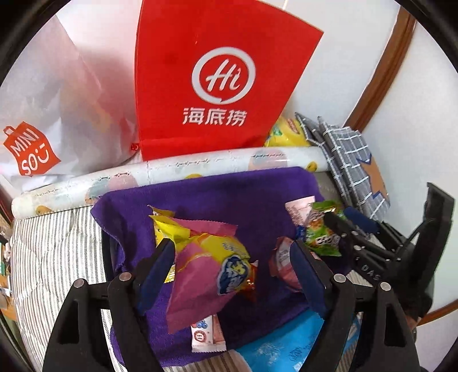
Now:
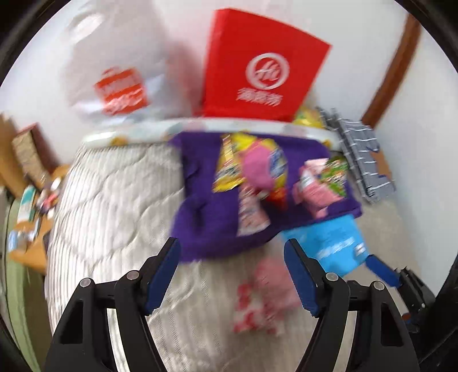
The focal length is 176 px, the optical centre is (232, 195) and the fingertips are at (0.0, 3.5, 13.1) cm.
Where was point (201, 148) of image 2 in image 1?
[133, 213]
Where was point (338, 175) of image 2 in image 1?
[330, 235]
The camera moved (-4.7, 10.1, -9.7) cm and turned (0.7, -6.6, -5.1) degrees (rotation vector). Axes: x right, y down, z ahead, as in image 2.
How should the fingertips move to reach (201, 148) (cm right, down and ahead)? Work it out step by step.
Same point in image 1: (133, 213)
Lens distortion: noticeable, but triangulation still works here
Without the rotation = (133, 213) rotated by (-0.7, 6.6, 5.1) degrees = (157, 207)
Disparity in y = 207 - 148 = 59 px
Pixels from centre = 207 - 195 = 12 px
Depth = (focal length · move down - pixels from centre · move ahead) / disparity = (176 · 10.1 - 12 · (-9.7)) / 59 = (1777.6 - (-116.4)) / 59 = 1894 / 59 = 32.1 cm
Right of the camera ≈ -5.9 cm
Down from the camera ≈ -8.7 cm
Offset = (right, down, depth) - fingertips = (-5.9, -8.7, 32.1) - (0.0, 3.5, 13.1) = (-5.9, -12.2, 19.0) cm
Would the fingertips close on that exact spot? no
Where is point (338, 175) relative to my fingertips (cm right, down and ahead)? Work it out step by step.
Same point in image 1: (330, 235)
Lens distortion: too large to triangulate
Depth ≈ 28.3 cm
Right of the camera ≈ 19.8 cm
Down from the camera ≈ -3.7 cm
Offset = (right, down, depth) - fingertips = (19.8, -3.7, 28.3) - (0.0, 3.5, 13.1) = (19.8, -7.2, 15.2) cm
Would the fingertips close on that exact spot? no
